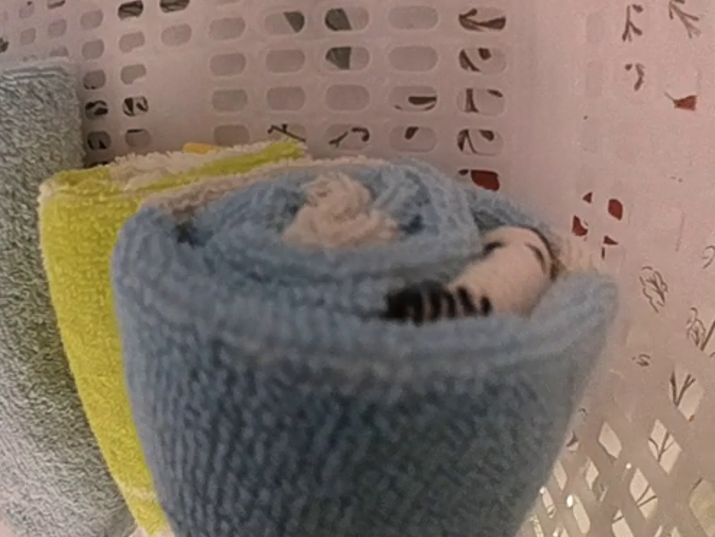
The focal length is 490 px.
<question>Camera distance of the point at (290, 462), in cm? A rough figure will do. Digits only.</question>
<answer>5</answer>
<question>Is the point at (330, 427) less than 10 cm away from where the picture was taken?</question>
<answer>Yep</answer>
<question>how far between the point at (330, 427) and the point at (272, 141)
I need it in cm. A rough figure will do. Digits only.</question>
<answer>9</answer>
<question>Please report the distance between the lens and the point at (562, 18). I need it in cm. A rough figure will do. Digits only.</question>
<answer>9</answer>
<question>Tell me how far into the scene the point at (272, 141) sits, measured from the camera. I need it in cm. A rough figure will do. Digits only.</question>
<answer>12</answer>
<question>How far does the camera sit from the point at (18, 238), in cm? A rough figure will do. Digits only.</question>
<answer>10</answer>
